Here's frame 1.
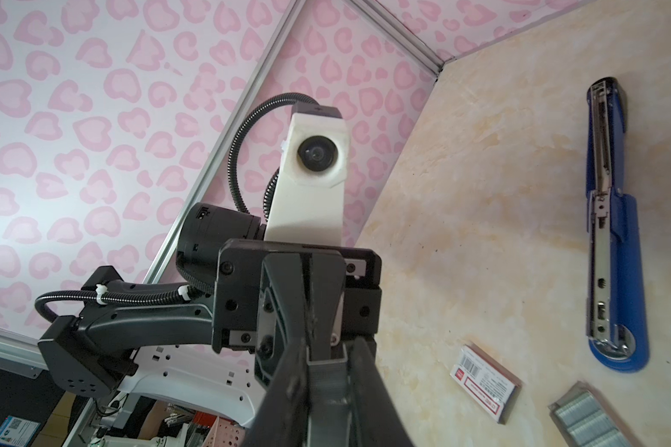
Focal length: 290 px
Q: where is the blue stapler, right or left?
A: right
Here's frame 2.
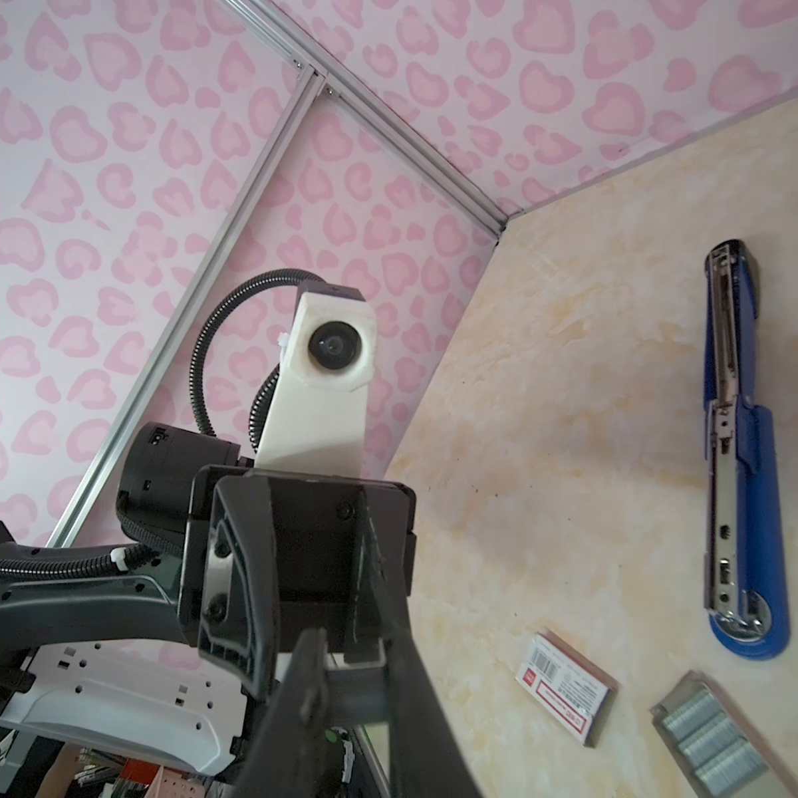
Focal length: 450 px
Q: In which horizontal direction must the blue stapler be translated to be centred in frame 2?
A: left
